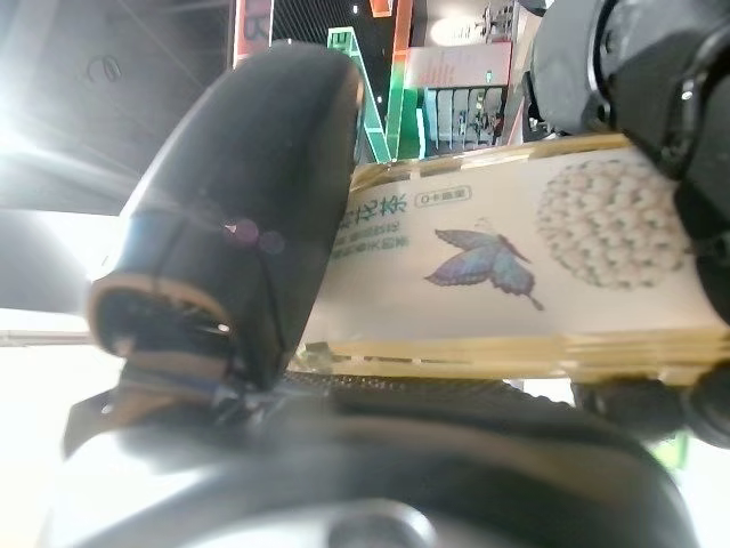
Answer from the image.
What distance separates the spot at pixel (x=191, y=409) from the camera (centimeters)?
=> 5.5 cm
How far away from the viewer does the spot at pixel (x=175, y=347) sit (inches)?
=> 2.2 in
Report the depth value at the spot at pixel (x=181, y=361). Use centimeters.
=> 5.6 cm
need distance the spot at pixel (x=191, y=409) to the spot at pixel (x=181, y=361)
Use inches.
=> 0.3 in
